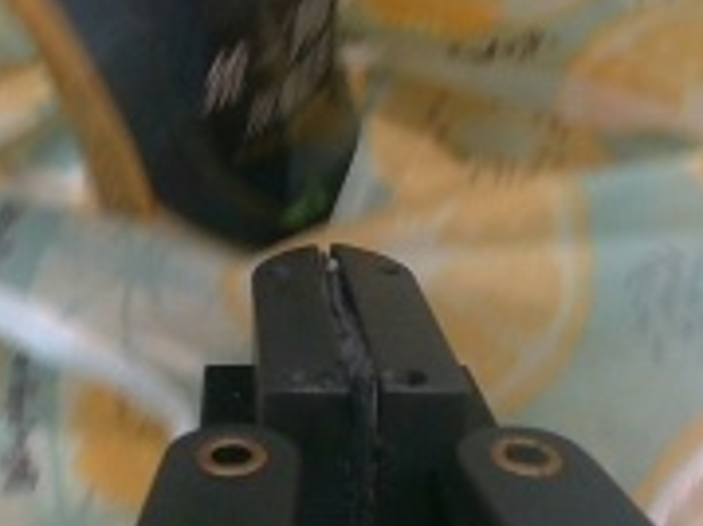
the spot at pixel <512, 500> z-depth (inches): 2.6
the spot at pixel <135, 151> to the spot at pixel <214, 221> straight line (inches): 0.9
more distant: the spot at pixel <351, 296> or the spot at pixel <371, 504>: spot at pixel <351, 296>
